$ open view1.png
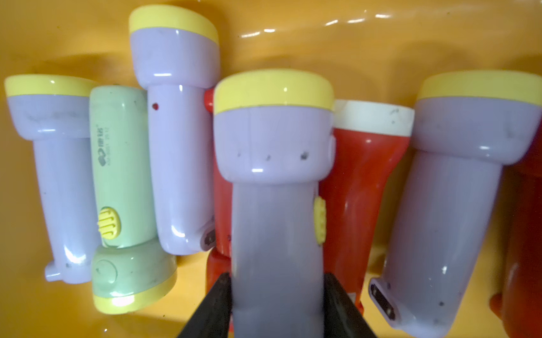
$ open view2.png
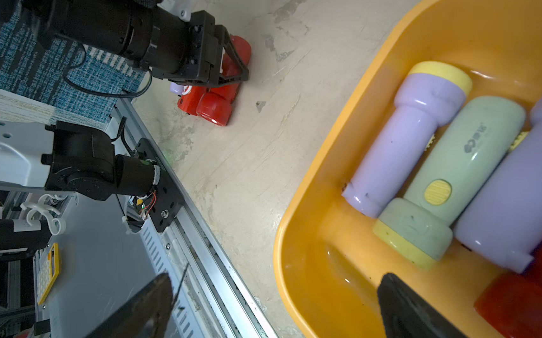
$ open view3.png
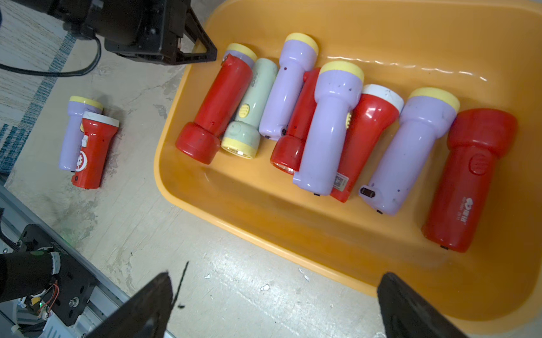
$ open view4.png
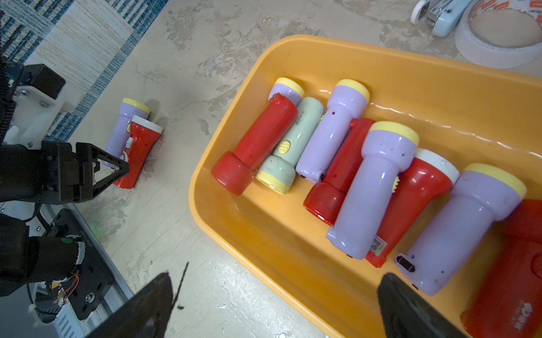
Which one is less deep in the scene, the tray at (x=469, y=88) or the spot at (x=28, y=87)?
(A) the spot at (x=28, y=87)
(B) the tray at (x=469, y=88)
B

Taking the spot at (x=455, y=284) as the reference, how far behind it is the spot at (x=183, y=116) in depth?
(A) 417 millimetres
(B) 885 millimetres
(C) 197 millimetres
C

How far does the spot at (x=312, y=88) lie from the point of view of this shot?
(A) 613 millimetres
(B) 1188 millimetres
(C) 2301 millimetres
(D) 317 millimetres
D

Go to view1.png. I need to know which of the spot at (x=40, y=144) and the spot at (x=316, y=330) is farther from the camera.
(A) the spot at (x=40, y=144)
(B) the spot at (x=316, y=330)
A

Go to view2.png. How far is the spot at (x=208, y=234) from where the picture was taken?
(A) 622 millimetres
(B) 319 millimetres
B

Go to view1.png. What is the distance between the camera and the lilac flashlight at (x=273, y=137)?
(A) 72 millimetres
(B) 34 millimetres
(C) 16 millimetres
A

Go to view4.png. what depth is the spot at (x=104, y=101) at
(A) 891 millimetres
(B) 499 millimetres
B

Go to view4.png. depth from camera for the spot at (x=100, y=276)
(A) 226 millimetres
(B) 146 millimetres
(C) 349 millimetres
C

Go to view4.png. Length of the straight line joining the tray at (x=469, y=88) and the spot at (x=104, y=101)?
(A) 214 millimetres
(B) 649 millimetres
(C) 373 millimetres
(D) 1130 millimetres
B

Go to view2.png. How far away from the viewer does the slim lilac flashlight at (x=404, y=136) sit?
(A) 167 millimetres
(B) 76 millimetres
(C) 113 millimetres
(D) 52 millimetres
A

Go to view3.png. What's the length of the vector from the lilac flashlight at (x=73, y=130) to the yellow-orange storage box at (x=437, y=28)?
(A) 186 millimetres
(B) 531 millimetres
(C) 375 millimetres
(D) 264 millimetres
B

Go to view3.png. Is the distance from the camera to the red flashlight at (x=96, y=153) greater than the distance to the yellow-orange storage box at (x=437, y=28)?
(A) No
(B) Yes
B

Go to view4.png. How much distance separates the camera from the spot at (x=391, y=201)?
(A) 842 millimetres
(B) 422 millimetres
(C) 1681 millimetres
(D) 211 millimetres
D

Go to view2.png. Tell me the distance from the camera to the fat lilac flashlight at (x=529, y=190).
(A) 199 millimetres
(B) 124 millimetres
B

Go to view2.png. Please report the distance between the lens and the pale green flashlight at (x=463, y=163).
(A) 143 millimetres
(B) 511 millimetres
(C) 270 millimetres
A

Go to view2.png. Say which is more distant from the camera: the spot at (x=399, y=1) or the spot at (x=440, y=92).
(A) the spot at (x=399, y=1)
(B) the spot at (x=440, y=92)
A

